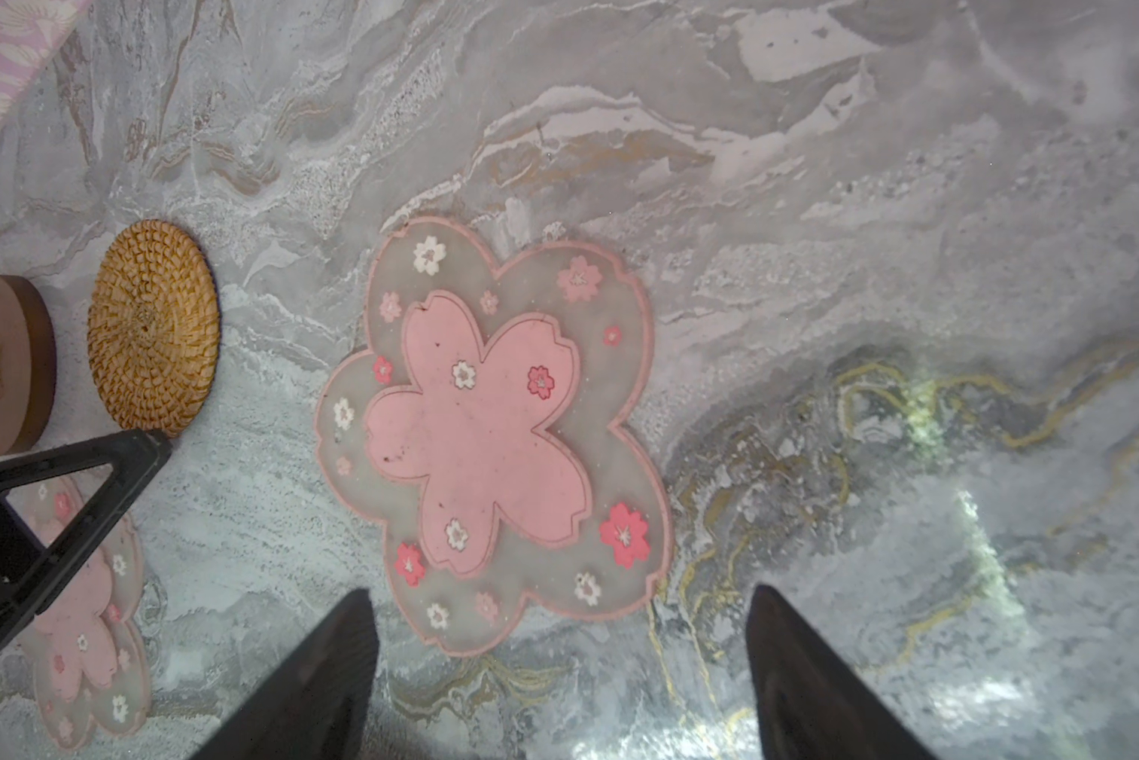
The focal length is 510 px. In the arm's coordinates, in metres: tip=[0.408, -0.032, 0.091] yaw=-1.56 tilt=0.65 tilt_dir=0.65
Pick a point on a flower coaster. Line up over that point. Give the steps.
Flower coaster: pixel (494, 434)
Spot straight below the gripper: (647, 502)
Gap right in the image ≈ -0.057 m
Gap up in the image ≈ 0.017 m
Image right, in the arm's axes = (cos(yaw), sin(yaw)) = (cos(-1.56), sin(-1.56)) = (0.011, -1.000)
Image up, in the arm's axes = (-sin(yaw), cos(yaw)) = (1.000, 0.011)
Move = gap right × image right + gap up × image up = -0.057 × (0.011, -1.000) + 0.017 × (1.000, 0.011) = (0.016, 0.057) m
New position = tip + move = (0.408, -0.032) + (0.016, 0.057) = (0.424, 0.025) m
Length of the move = √(0.016² + 0.057²) = 0.059 m
Lined up already (within 0.02 m)? 0.059 ≥ 0.02, so no
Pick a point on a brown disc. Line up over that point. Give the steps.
Brown disc: pixel (1, 363)
Spot straight below the gripper: (647, 502)
Gap right in the image ≈ -0.416 m
Gap up in the image ≈ 0.036 m
Image right, in the arm's axes = (cos(yaw), sin(yaw)) = (cos(-1.56), sin(-1.56)) = (0.011, -1.000)
Image up, in the arm's axes = (-sin(yaw), cos(yaw)) = (1.000, 0.011)
Move = gap right × image right + gap up × image up = -0.416 × (0.011, -1.000) + 0.036 × (1.000, 0.011) = (0.031, 0.416) m
New position = tip + move = (0.408, -0.032) + (0.031, 0.416) = (0.439, 0.384) m
Length of the move = √(0.031² + 0.416²) = 0.417 m
Lined up already (within 0.02 m)? 0.417 ≥ 0.02, so no
